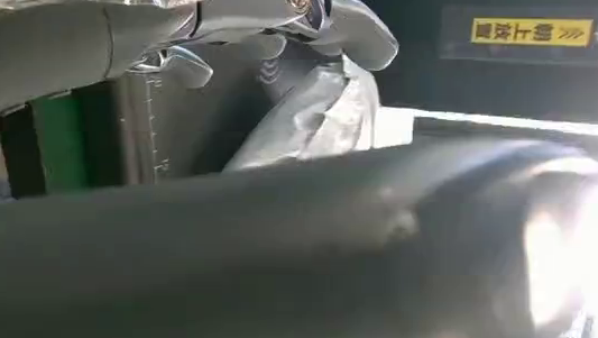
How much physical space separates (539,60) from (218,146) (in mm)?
304

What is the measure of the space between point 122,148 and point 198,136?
57 mm

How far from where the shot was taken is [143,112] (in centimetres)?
25.9

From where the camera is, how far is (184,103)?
288 millimetres

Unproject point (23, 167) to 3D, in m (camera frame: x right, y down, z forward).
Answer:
(-0.154, -0.001, 0.260)

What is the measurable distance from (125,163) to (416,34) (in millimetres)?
329

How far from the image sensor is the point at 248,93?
34.9 centimetres

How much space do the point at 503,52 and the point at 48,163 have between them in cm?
39.1

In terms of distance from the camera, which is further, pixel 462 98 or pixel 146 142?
pixel 462 98

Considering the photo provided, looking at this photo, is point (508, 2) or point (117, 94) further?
point (508, 2)

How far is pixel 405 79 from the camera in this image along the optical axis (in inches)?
19.32

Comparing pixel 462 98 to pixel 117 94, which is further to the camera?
pixel 462 98

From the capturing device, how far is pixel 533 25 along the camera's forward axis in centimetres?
43.3

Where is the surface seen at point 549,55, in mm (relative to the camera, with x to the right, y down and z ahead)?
(221, -100, 434)

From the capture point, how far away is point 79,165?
0.869 feet

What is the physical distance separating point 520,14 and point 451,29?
59 millimetres

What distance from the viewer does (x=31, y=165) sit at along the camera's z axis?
0.848 feet

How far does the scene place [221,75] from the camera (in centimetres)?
31.7

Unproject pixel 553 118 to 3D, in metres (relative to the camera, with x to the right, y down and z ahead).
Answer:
(0.231, -0.046, 0.446)

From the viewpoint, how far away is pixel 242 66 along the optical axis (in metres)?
0.34
